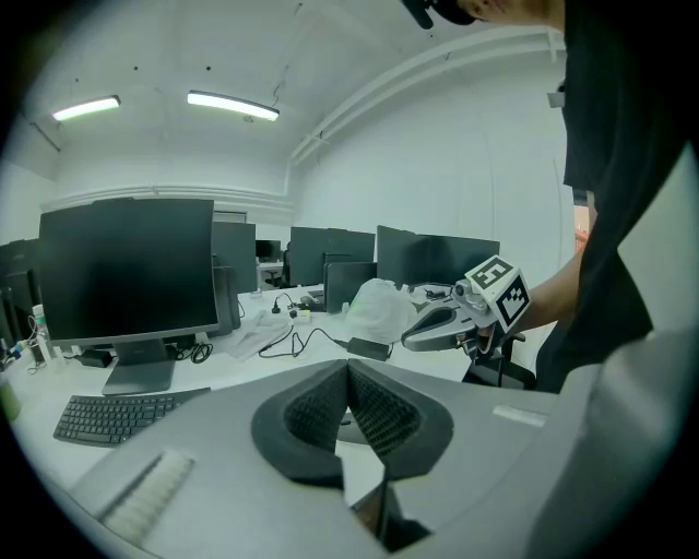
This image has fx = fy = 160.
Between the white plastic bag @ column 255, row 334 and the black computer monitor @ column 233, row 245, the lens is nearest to the white plastic bag.
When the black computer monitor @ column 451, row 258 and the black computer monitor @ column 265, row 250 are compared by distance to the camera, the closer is the black computer monitor @ column 451, row 258.
